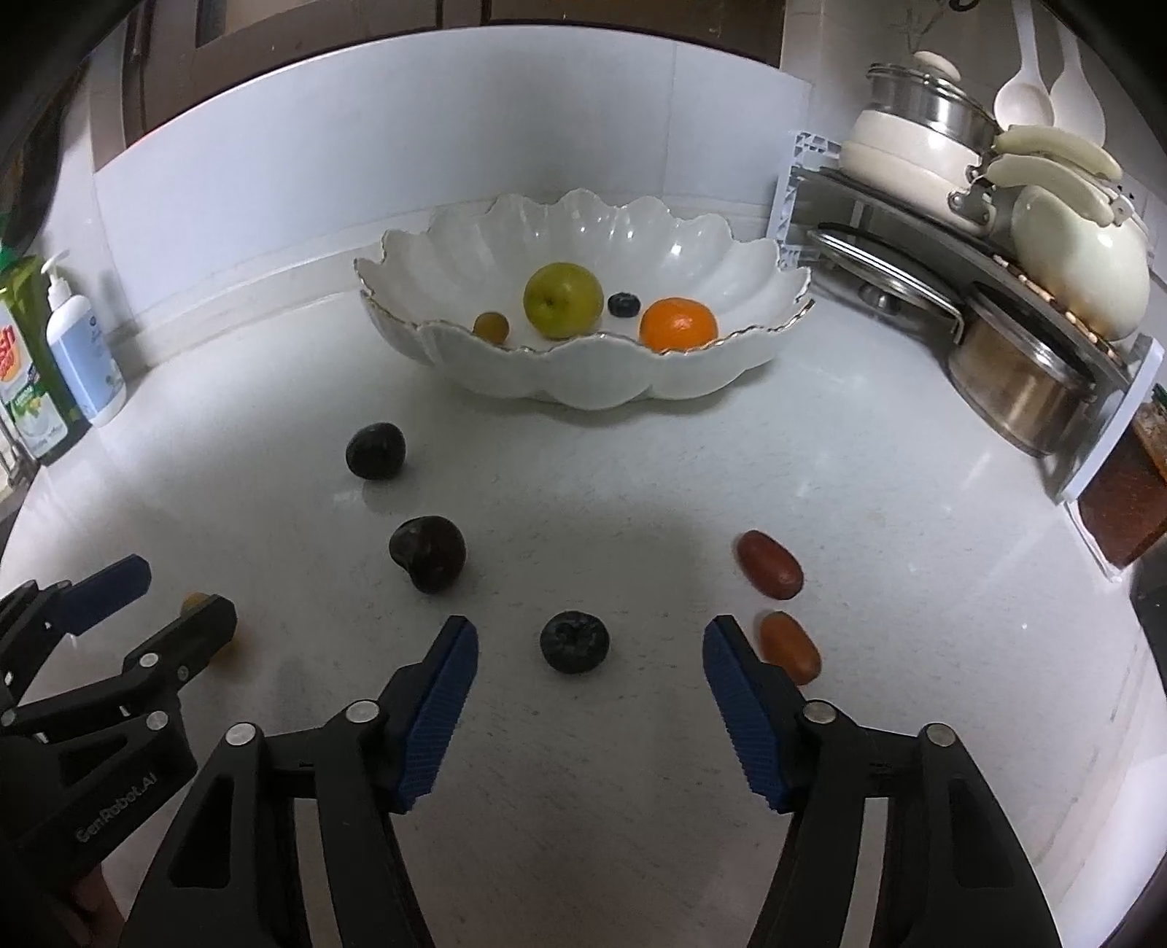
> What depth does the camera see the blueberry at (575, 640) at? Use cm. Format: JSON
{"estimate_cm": 14.0}
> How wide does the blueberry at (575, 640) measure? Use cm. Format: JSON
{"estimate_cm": 2.3}
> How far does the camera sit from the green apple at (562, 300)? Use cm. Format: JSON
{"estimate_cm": 23.9}
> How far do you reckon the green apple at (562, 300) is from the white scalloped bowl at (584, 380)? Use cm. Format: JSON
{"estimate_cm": 9.1}
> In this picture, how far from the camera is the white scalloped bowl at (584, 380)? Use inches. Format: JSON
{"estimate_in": 7.0}
